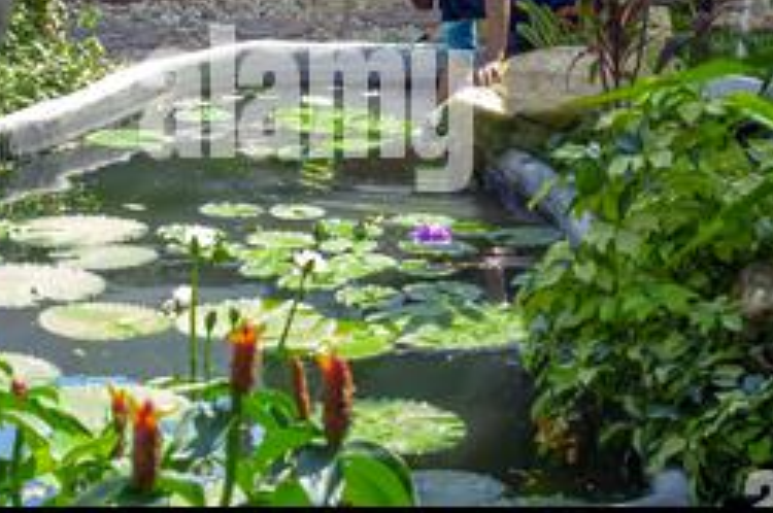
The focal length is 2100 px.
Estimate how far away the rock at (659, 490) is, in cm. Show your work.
Endpoints: (619, 504), (692, 503)
Physical size ≈ 13.6 cm
Apparent size = √((692 − 619)² + (504 − 503)²) = 73 px
Depth = focal length × physical size ÷ apparent size = 2100 × 13.6 ÷ 73 = 391.2 cm
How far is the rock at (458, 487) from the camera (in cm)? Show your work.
Endpoints: (414, 487), (505, 487)
Physical size ≈ 18.2 cm
Apparent size = 505 − 414 = 91 px
Depth = focal length × physical size ÷ apparent size = 2100 × 18.2 ÷ 91 = 420.0 cm
